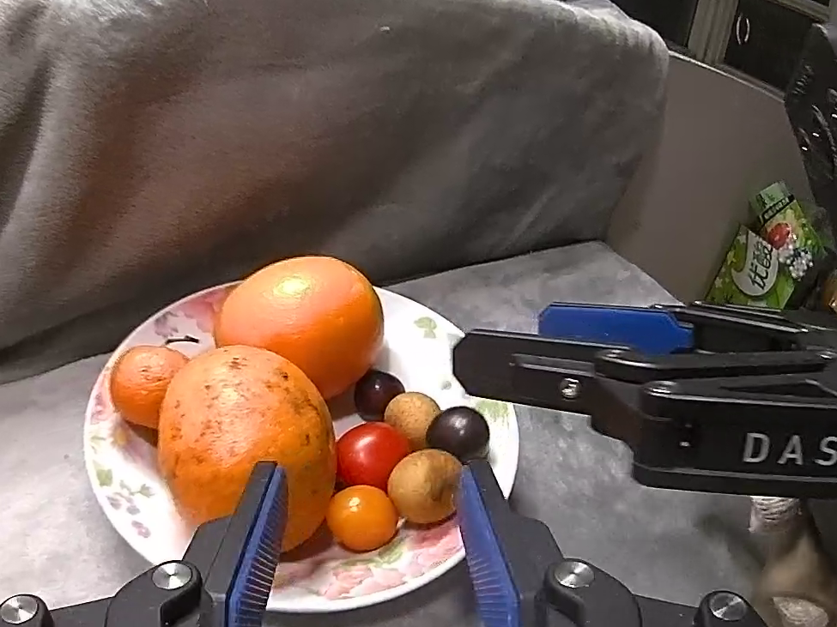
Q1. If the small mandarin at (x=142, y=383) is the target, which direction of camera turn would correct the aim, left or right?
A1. left

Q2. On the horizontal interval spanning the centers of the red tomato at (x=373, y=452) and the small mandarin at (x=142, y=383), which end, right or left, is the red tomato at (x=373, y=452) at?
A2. right

